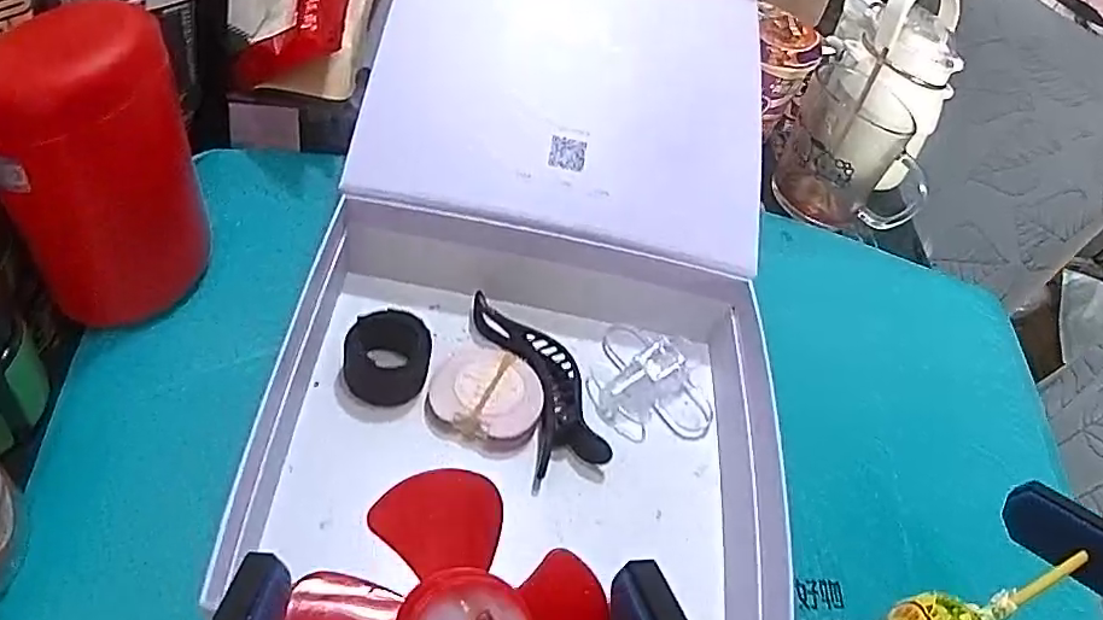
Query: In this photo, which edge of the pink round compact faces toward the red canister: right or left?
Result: Left.
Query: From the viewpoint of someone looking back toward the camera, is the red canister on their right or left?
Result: Right.
